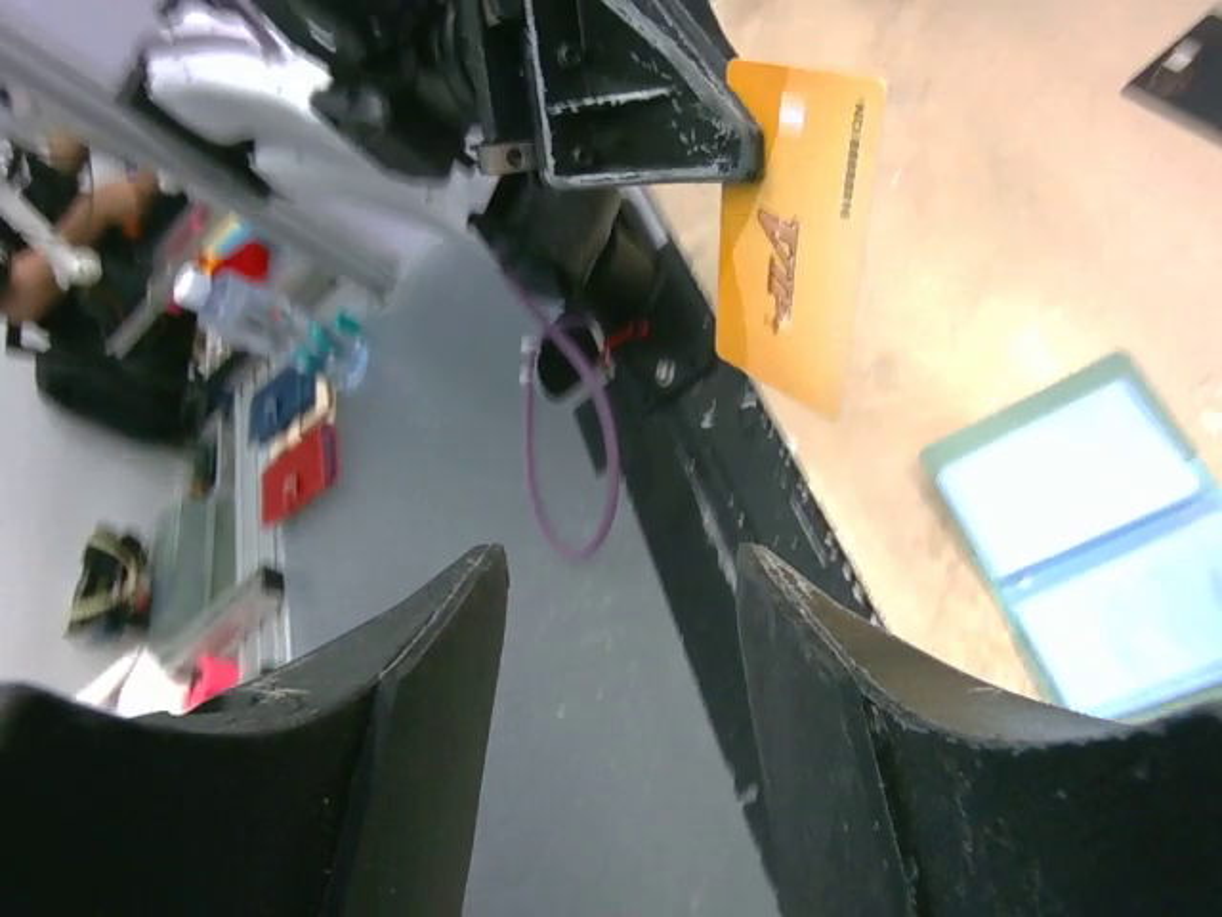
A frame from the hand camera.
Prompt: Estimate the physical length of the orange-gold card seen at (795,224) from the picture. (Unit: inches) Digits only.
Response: 3.2

